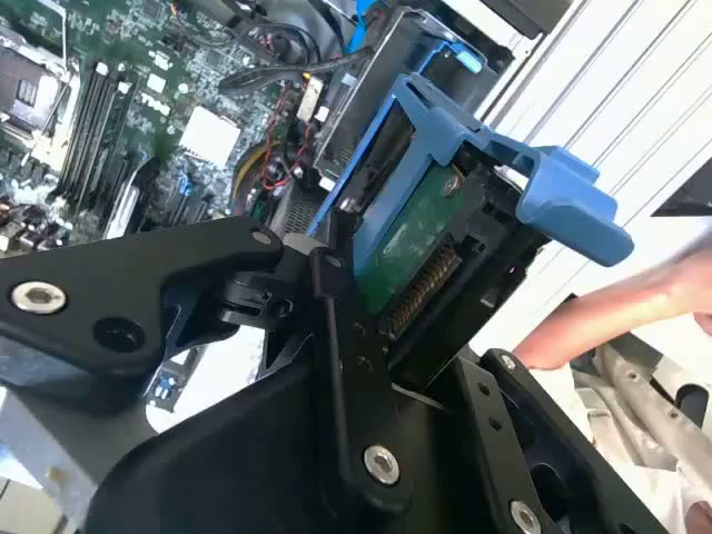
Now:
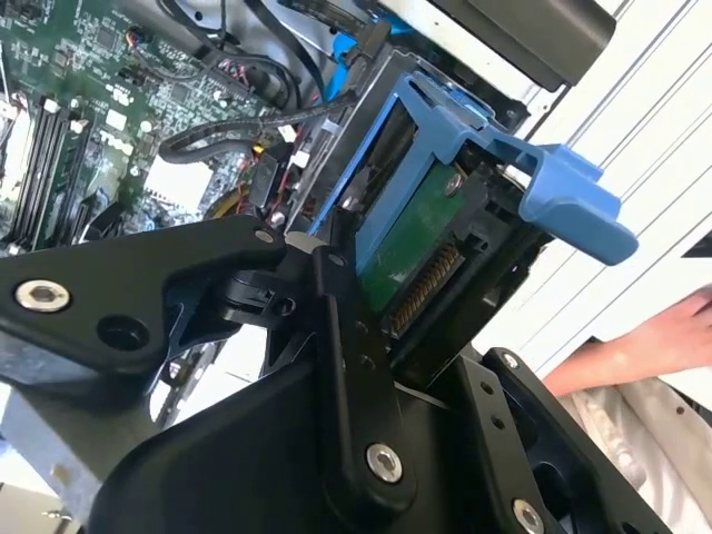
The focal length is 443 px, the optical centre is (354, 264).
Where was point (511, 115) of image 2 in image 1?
[500, 64]
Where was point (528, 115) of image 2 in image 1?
[513, 58]
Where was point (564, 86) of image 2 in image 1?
[541, 34]
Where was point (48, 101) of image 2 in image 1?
[100, 64]
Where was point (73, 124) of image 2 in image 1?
[121, 85]
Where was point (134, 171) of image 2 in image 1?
[170, 130]
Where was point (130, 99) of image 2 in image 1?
[170, 64]
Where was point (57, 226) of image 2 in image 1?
[99, 181]
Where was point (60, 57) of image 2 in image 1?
[110, 26]
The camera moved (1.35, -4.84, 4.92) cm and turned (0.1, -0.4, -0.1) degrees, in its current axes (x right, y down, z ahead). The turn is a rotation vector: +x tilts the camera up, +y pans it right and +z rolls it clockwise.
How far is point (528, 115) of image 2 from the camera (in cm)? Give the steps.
In image 1: (513, 58)
Lens distortion: small
Without the rotation = (513, 58) rotated by (-0.1, 0.4, 0.1) degrees = (517, 59)
Disparity in y = 59 - 115 = -56 px
Pixels from centre = 59 - 264 = -205 px
Depth = (focal length × move down - pixels from centre × move ahead) / disparity = (443 × (-4.84) - (-205) × 4.92) / (-56) = (-2144.12 - (-1008.6)) / (-56) = -1135.52 / (-56) = 20.3 cm
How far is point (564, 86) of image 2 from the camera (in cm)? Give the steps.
In image 1: (541, 34)
Lens distortion: small
Without the rotation = (541, 34) rotated by (-0.1, 0.4, 0.1) degrees = (545, 35)
Disparity in y = 35 - 86 = -51 px
Pixels from centre = 35 - 264 = -229 px
Depth = (focal length × move down - pixels from centre × move ahead) / disparity = (443 × (-4.84) - (-229) × 4.92) / (-51) = (-2144.12 - (-1126.68)) / (-51) = -1017.44 / (-51) = 19.9 cm
